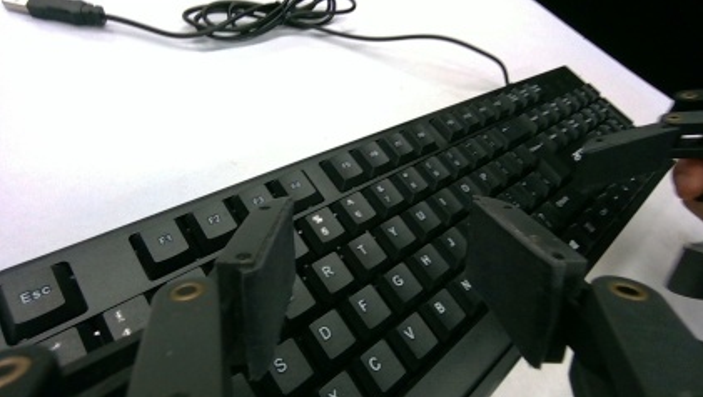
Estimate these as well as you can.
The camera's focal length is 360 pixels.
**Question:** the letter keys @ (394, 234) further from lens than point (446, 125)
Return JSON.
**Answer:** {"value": false}

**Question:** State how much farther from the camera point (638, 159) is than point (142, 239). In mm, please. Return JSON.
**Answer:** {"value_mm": 40}

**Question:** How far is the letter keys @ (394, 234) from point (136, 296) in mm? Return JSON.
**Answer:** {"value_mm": 99}

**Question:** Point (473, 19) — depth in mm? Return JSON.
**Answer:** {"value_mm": 395}

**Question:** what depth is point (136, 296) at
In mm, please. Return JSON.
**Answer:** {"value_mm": 116}

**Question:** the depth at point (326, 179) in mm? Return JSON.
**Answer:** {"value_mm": 166}

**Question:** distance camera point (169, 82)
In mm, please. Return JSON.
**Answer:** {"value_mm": 198}

